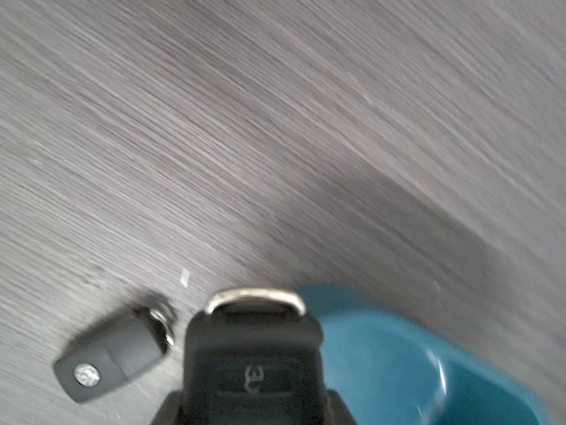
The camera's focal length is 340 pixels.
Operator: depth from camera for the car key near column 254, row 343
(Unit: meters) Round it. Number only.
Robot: 0.08
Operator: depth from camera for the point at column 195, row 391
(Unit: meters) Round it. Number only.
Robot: 0.08
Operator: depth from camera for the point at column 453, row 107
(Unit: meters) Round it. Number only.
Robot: 0.21
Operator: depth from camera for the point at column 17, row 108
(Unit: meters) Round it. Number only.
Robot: 0.17
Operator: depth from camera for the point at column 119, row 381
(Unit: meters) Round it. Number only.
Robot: 0.19
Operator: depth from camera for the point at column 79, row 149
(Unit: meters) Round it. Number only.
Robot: 0.18
